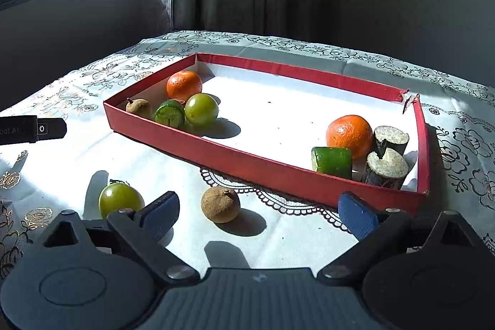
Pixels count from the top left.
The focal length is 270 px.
If the yellow-green round fruit @ (116, 196) had been mistakenly moved to exactly where the small brown fruit @ (219, 202) is, which way would it need to go back in the image, left or right?

left

After a horizontal mirror of the image, is the yellow-green round fruit @ (116, 196) found to the right or left of the small brown fruit @ (219, 202)?

right

